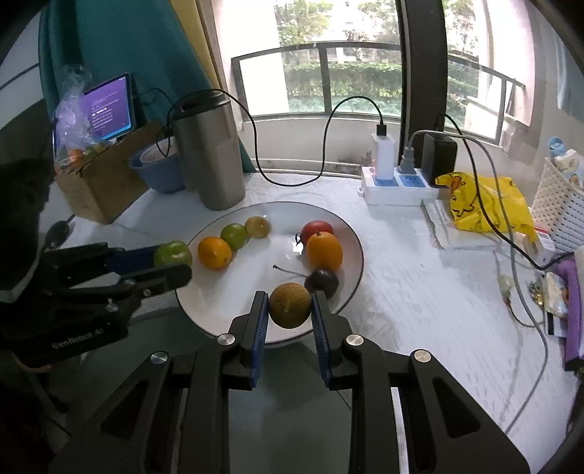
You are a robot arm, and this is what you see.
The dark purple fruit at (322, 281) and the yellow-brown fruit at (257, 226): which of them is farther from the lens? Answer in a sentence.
That would be the yellow-brown fruit.
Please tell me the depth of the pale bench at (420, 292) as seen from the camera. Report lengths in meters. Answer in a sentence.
It's about 0.182m away.
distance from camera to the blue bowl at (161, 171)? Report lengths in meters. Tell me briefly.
0.333m.
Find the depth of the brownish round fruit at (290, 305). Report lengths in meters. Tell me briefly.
About 0.111m from the camera.
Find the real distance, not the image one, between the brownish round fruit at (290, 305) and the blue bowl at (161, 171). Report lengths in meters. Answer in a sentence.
It comes to 0.347m.
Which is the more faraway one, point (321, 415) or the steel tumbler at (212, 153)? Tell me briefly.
The steel tumbler at (212, 153), I'd say.
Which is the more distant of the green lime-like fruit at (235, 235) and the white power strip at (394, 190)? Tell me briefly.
the white power strip
